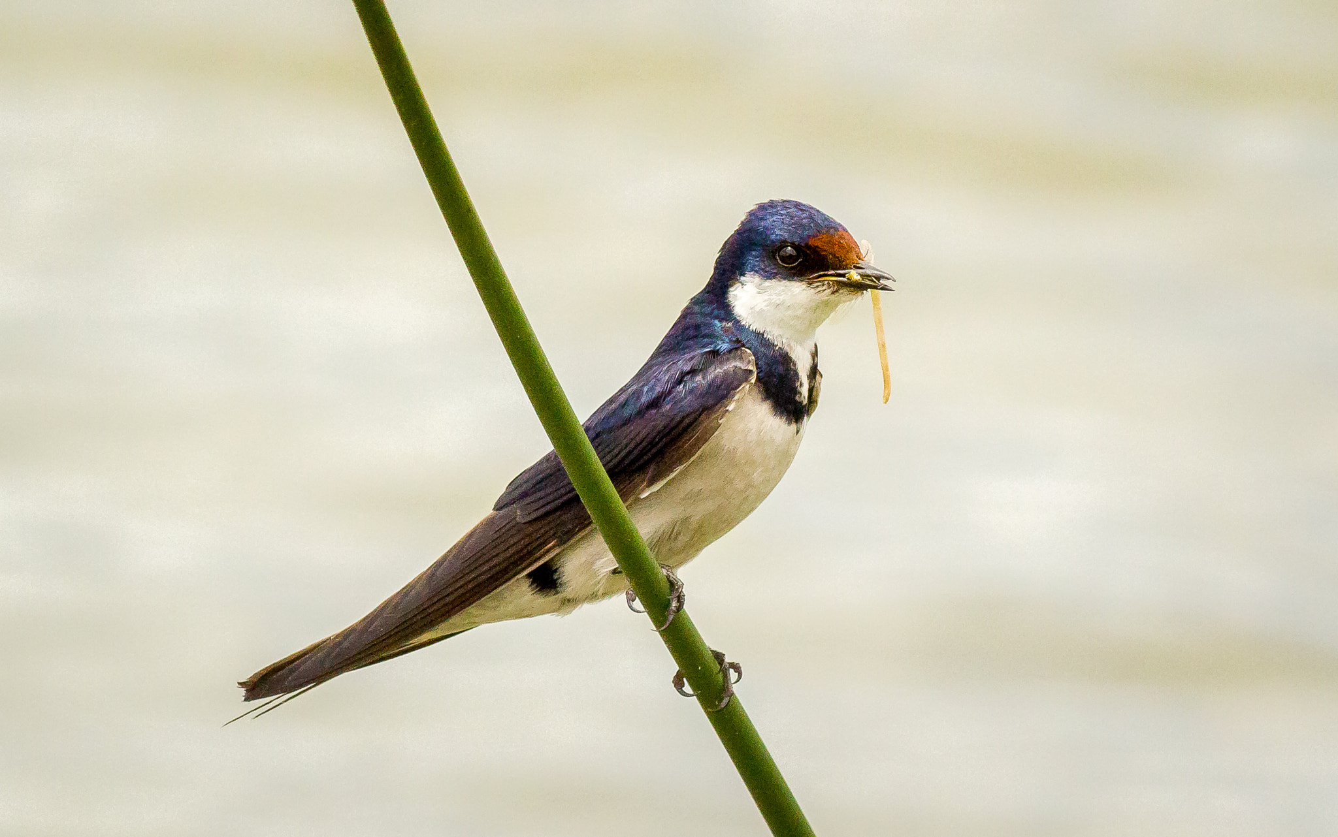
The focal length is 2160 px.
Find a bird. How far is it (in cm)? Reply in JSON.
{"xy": [645, 447], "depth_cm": 42.2}
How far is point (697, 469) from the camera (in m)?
0.42
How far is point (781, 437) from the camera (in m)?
0.42
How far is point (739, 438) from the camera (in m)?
0.42
